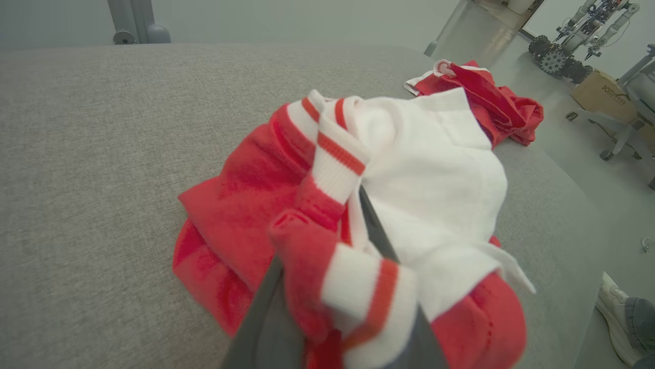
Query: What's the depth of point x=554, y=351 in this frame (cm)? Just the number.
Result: 18.6
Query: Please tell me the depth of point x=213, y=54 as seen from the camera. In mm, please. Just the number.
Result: 241
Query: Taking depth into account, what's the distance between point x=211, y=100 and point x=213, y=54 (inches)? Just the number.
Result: 3.0
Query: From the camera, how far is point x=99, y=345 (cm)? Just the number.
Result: 9.8
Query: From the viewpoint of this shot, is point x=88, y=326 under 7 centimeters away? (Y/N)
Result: N
